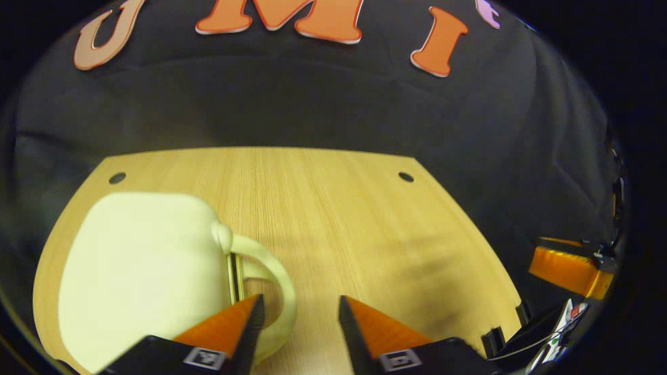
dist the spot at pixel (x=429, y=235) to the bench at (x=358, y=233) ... 19.5 cm
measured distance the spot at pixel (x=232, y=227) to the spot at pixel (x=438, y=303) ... 44.0 cm
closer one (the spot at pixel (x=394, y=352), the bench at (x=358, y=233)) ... The spot at pixel (x=394, y=352)
